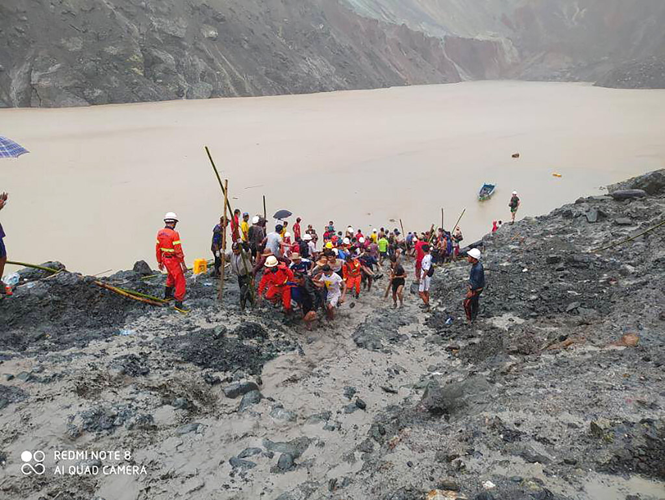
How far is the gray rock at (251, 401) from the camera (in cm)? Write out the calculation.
Opposite edges: (238, 408), (262, 395)
Real span ≈ 30.8 cm
Span in pixels = √((262 - 238)² + (408 - 395)²) = 27 px
Focal length ≈ 460 px
Distance from the camera = focal length × real span / span in pixels = 460 × 30.8 / 27 = 524.7 cm
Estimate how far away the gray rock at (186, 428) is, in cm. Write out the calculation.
Opposite edges: (175, 432), (201, 424)
Real span ≈ 27.1 cm
Span in pixels = √((201 - 175)² + (432 - 424)²) = 27 px
Distance from the camera = focal length × real span / span in pixels = 460 × 27.1 / 27 = 461.7 cm
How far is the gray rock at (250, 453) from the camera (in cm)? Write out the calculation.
Opposite edges: (236, 456), (261, 449)
Real span ≈ 24.4 cm
Span in pixels = √((261 - 236)² + (456 - 449)²) = 26 px
Distance from the camera = focal length × real span / span in pixels = 460 × 24.4 / 26 = 431.7 cm
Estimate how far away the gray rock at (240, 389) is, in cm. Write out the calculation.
Opposite edges: (224, 394), (256, 383)
Real span ≈ 39.2 cm
Span in pixels = √((256 - 224)² + (394 - 383)²) = 34 px
Distance from the camera = focal length × real span / span in pixels = 460 × 39.2 / 34 = 530.4 cm
